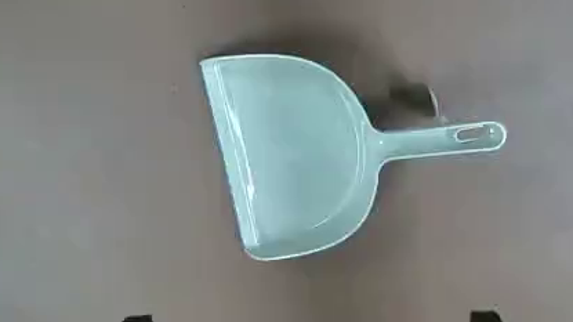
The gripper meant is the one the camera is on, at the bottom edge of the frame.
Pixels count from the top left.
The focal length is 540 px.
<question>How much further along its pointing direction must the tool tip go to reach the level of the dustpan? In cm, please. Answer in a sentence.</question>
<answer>The approach depth from the fingertips to the dustpan is about 44.2 centimetres.</answer>
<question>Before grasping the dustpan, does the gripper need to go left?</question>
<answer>yes</answer>
